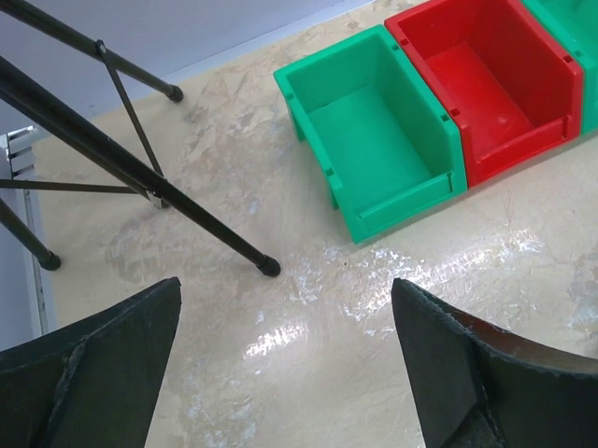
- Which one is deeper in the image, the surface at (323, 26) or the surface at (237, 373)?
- I'd go with the surface at (323, 26).
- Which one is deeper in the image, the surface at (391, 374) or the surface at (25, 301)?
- I'd go with the surface at (25, 301).
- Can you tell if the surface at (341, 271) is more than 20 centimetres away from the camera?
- yep
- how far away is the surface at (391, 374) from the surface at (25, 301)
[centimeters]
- About 41.1 centimetres.
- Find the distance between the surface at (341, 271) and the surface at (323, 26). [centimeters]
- It's about 31.7 centimetres.
